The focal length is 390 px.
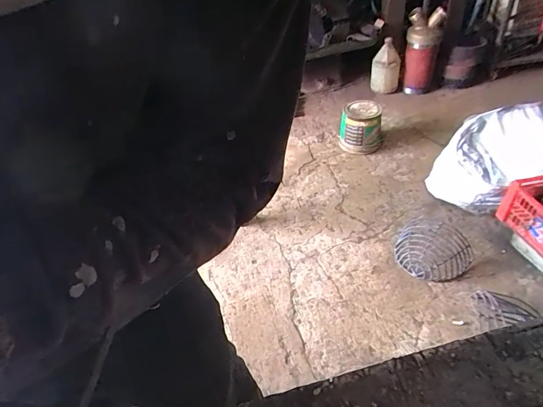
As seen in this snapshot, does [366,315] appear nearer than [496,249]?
Yes

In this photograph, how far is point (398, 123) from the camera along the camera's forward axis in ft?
6.288

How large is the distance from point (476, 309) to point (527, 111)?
0.610 metres

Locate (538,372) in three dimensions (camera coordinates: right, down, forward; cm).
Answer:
(12.1, 7.7, 17.8)

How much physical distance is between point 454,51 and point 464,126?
3.216 feet

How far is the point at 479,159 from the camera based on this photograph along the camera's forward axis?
49.63 inches

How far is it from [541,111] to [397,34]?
3.190ft

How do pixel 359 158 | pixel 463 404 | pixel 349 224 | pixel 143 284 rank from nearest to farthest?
1. pixel 463 404
2. pixel 143 284
3. pixel 349 224
4. pixel 359 158

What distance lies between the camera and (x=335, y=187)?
1638 millimetres

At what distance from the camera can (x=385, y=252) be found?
1372 millimetres

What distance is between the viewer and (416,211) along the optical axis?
1468 millimetres

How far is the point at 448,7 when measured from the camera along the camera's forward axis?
1.942 m

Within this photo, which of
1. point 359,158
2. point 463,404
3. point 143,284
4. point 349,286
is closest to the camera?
point 463,404

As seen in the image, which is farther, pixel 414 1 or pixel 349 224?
pixel 414 1

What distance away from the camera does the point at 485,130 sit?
125.7 centimetres

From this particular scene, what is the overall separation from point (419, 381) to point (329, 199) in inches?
56.19

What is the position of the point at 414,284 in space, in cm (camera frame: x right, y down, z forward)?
(46.7, 26.5, 127.2)

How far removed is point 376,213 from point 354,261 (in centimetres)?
24.8

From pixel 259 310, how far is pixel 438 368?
1100 millimetres

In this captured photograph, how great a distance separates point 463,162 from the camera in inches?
51.19

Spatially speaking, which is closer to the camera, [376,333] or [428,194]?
[376,333]

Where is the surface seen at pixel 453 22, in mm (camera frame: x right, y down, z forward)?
(898, -893, 1925)

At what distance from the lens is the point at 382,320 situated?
1201 mm
